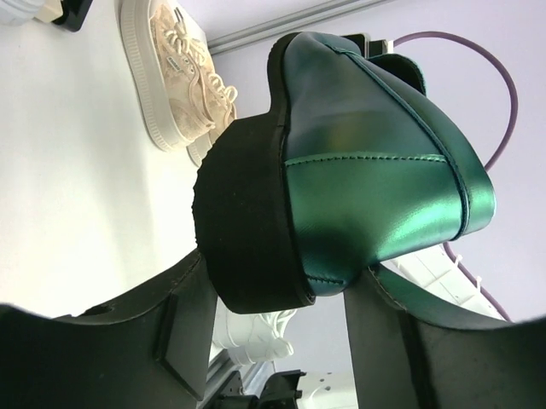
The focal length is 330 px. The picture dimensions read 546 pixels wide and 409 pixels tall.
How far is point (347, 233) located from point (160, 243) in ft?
1.38

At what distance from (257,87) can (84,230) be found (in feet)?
1.99

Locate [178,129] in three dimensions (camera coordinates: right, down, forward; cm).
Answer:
(-14.9, -11.4, 50.3)

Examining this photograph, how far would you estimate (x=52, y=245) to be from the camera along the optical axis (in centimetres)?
31.4

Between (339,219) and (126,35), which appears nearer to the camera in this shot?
(339,219)

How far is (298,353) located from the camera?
2.667ft

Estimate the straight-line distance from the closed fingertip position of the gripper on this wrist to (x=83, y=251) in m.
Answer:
0.29

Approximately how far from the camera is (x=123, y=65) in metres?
0.47

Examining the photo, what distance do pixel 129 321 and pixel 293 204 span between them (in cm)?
6.3

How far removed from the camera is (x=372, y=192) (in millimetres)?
109

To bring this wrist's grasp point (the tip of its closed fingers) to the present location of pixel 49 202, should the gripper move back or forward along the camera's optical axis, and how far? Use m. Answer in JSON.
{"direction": "forward", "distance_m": 0.171}

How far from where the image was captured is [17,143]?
0.985 feet

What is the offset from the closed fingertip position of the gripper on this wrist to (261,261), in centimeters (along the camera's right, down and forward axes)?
(-0.6, 0.0, -3.7)

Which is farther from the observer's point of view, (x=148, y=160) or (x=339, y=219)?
(x=148, y=160)

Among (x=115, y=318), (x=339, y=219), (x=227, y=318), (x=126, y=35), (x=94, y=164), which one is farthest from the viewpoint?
(x=227, y=318)

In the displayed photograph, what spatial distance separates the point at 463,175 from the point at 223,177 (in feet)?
0.27

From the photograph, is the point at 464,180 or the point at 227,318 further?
the point at 227,318

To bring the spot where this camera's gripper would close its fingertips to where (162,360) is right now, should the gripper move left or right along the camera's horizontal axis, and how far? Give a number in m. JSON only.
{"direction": "left", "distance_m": 0.028}

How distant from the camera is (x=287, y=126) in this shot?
12.5 cm

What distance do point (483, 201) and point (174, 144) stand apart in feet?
1.55

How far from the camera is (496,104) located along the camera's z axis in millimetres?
726

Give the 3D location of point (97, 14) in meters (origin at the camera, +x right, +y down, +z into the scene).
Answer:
(-0.240, -0.254, 0.440)

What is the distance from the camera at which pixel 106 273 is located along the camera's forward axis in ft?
1.22

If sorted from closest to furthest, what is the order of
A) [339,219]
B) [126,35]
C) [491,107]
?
1. [339,219]
2. [126,35]
3. [491,107]

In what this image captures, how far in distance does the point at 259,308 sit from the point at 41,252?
0.906ft

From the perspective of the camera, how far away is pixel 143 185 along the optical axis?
46.9 centimetres

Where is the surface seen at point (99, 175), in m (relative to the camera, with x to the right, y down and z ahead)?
(-0.209, -0.034, 0.389)
